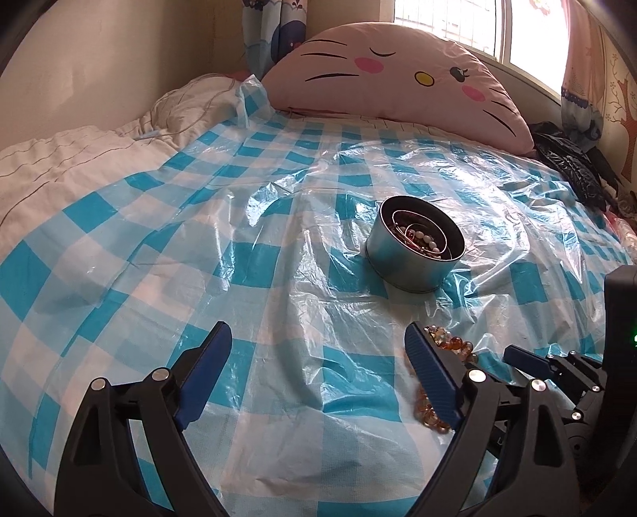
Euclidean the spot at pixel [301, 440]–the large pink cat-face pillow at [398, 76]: 93 centimetres
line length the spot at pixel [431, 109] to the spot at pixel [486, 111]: 22 centimetres
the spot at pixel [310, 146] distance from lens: 54 centimetres
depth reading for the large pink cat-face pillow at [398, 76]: 63 centimetres
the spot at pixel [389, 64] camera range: 61 centimetres
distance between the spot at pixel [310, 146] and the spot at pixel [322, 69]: 37 centimetres
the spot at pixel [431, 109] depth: 66 centimetres
